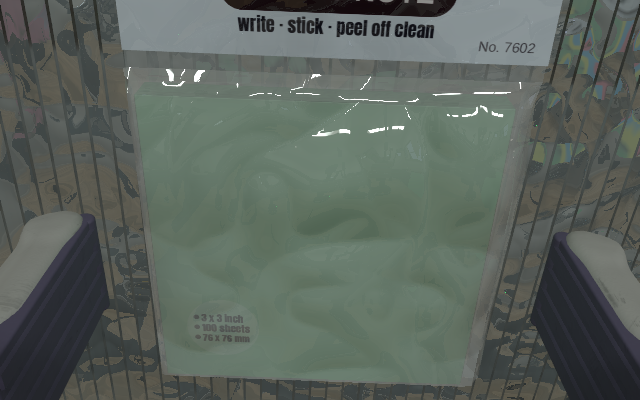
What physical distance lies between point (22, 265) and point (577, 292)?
103 millimetres

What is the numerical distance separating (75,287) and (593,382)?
99 millimetres

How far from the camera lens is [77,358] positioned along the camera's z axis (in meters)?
0.121

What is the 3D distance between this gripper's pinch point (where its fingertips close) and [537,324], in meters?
0.049

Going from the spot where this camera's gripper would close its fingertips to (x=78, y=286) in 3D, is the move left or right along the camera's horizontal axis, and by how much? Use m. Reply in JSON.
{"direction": "left", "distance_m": 0.048}

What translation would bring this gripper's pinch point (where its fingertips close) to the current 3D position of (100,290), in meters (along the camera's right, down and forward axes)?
(-0.049, 0.005, -0.001)

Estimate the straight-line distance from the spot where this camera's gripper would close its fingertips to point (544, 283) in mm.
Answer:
48

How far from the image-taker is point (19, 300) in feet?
0.338

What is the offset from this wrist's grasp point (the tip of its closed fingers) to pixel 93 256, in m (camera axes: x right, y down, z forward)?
(-0.048, -0.003, -0.008)

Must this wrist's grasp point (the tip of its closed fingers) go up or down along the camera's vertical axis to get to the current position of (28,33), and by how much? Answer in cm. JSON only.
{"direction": "up", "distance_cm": 7.2}

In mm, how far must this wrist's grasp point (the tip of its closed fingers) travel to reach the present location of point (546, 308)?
49

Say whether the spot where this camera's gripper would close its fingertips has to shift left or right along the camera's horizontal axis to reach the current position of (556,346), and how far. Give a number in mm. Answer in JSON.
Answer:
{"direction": "right", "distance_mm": 48}

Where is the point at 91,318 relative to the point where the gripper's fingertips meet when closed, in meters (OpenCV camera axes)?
(-0.049, 0.010, -0.008)

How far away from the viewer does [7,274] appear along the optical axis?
10.9cm

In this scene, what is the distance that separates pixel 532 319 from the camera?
0.456 feet

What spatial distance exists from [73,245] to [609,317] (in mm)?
100

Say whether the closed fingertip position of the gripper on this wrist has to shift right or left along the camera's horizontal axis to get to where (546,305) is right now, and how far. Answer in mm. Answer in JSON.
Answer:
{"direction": "right", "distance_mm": 48}

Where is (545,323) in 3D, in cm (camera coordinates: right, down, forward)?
(4.9, 2.7, 13.2)
